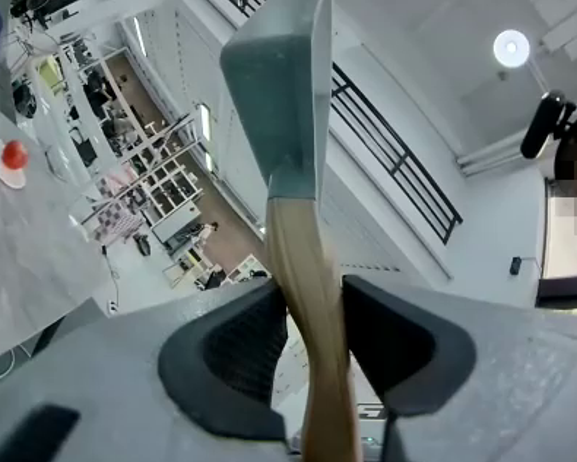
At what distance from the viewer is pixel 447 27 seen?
6.802ft

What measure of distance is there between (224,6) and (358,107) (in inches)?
86.80

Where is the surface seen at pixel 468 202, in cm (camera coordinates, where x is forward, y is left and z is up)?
(291.9, -290.0, 30.2)

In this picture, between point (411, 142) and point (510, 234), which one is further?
point (411, 142)

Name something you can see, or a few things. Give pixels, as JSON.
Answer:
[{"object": "saucer", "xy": [8, 174]}]

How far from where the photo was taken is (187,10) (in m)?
1.805

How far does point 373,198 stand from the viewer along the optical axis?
7.354 feet

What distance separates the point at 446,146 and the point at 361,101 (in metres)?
1.984

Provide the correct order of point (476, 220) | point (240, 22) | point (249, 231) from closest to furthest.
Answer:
point (240, 22)
point (476, 220)
point (249, 231)

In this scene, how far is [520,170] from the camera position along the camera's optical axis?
221.2cm

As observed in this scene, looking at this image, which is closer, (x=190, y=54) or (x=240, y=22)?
(x=240, y=22)

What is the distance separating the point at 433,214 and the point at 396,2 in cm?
385.3

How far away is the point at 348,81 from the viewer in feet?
7.874

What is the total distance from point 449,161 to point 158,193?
24.442ft

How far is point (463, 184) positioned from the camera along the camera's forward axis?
3.141m

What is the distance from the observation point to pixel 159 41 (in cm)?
336.6

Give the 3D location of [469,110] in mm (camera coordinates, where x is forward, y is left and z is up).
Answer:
(2898, -3430, 2078)

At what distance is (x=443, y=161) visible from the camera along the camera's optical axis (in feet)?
10.096
